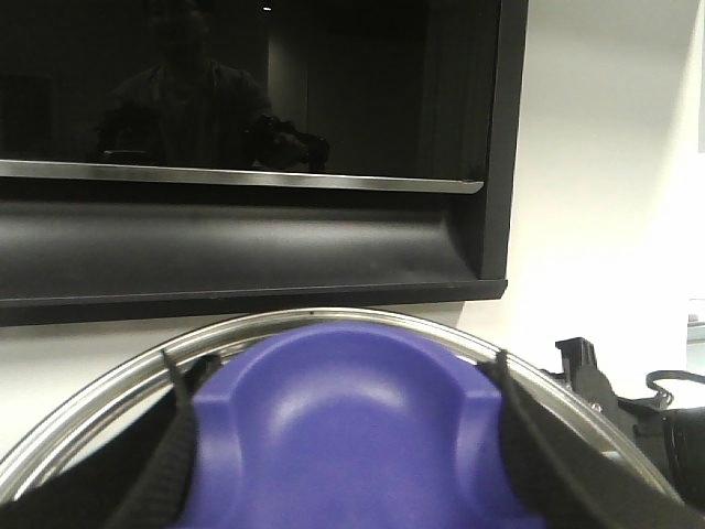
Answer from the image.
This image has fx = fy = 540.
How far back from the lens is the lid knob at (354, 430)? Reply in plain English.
10.4 cm, roughly.

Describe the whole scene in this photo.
A glossy blue-purple object fills the lower foreground, with dark gripper parts beside it and a curved silver rim around it. Behind it is a pale surface with a large black-framed item whose shiny dark panel shows a faint reflection of a person. Some black equipment or furniture is visible at the right edge.

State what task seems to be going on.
The gripper seems to be handling a round, metal-rimmed lid by its knob.

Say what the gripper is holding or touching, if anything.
The gripper appears to be holding a glossy blue-purple knob-like piece with a round silver rim around it.

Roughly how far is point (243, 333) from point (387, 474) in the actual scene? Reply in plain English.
It's about 9.9 cm.

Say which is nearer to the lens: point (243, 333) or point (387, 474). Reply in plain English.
Pretty sure it's point (387, 474).

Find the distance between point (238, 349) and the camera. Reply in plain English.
The camera is 18.0 cm from point (238, 349).

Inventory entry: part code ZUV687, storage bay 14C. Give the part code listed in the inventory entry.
The part code is ZUV687.

